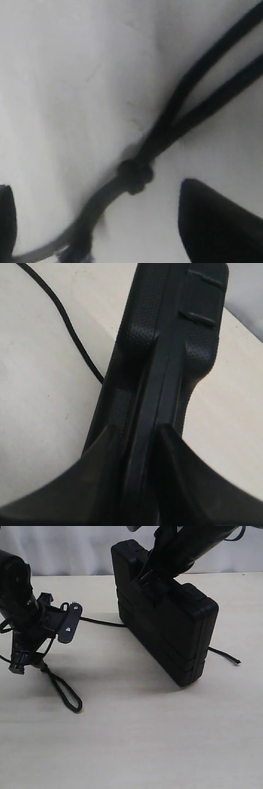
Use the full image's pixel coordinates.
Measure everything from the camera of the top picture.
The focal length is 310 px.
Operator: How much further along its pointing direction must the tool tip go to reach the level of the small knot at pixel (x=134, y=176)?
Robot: Roughly 4.7 cm ahead of the tips.
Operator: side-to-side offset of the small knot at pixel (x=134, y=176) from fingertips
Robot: 2.0 cm right, roughly.
